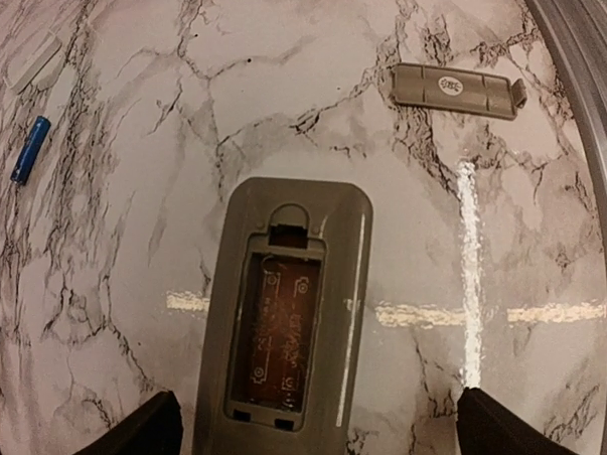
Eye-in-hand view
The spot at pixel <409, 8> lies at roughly 15.2 cm from the camera.
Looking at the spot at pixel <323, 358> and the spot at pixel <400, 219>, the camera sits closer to the spot at pixel <323, 358>.
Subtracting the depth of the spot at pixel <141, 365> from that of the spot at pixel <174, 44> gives 5.0 cm.
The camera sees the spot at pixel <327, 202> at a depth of 10.2 cm.
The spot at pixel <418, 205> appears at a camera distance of 12.1 cm.
